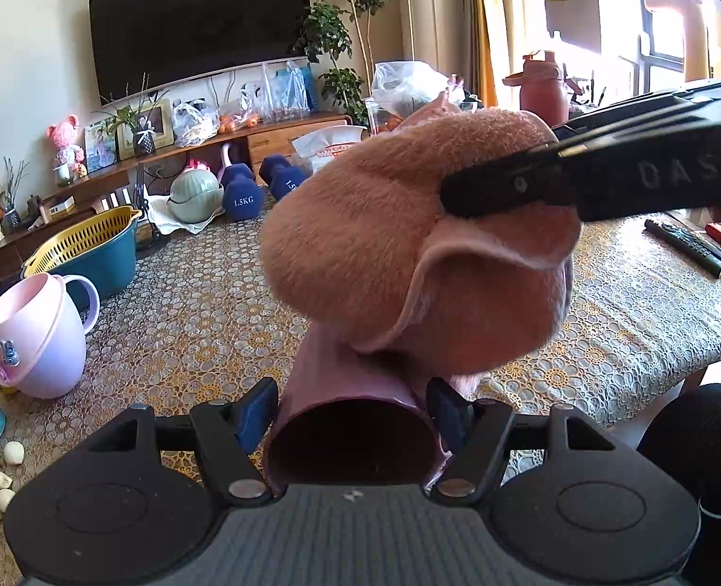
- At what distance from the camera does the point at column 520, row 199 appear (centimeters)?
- 11.0 cm
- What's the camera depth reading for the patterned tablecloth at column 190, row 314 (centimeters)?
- 32.4 cm
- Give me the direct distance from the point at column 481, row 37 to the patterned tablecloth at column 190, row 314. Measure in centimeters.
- 171.3 cm
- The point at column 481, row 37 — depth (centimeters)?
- 127.9 cm
